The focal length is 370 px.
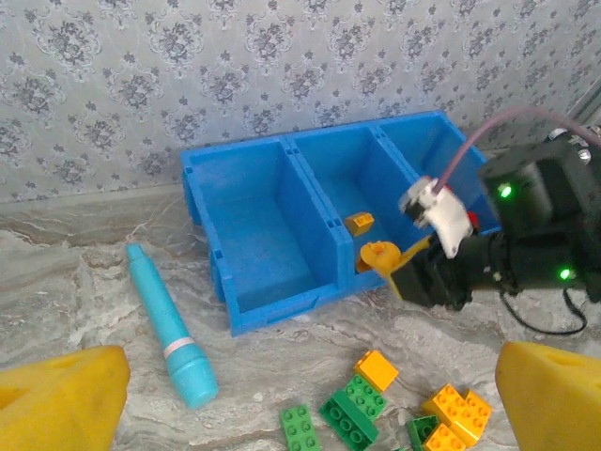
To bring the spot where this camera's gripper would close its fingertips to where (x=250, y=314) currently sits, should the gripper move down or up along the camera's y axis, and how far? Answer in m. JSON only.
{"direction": "down", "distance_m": 0.066}

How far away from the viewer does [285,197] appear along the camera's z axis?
1.869ft

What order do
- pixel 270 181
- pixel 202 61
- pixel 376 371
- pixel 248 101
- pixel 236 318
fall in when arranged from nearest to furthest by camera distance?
1. pixel 236 318
2. pixel 376 371
3. pixel 202 61
4. pixel 248 101
5. pixel 270 181

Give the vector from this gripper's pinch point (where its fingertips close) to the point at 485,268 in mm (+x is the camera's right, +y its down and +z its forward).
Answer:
(166, 4, 247)

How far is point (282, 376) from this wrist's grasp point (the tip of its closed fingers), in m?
0.390

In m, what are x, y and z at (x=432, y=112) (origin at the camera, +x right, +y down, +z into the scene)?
(0.222, -0.198, 0.639)

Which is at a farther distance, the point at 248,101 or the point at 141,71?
the point at 248,101

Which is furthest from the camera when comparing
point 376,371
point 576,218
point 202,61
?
point 202,61

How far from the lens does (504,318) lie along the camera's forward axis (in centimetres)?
55.0

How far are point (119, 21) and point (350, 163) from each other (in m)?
0.381

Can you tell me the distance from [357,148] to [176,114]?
0.939 feet

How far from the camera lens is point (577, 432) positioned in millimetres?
66

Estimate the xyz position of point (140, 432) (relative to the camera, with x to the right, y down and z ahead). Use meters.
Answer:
(-0.177, 0.222, 0.393)

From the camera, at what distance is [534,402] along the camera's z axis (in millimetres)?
79

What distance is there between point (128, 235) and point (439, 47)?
551mm

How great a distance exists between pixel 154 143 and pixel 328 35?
0.296 m

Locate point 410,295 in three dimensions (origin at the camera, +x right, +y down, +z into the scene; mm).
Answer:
(117, 77, 407)

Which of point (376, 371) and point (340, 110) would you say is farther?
point (340, 110)

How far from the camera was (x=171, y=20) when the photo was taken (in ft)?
1.395

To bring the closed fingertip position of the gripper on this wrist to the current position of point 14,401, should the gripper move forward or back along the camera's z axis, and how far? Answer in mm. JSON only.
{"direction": "back", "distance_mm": 28}

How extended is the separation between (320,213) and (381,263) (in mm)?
98

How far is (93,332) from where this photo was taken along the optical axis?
1.463 feet

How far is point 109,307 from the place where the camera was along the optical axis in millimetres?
467

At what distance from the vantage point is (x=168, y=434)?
1.297 feet

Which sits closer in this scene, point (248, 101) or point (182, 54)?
point (182, 54)

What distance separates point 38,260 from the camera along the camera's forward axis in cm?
49.0

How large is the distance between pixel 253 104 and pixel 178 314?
31.6cm
